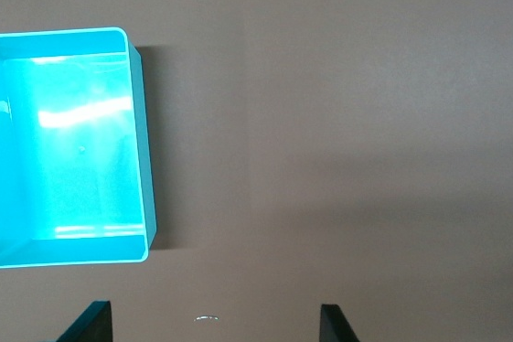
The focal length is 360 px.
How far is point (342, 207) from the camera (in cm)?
60.5
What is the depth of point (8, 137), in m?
0.567
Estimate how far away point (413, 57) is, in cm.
56.1
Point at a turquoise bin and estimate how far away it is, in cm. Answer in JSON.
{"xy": [51, 115], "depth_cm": 57.5}
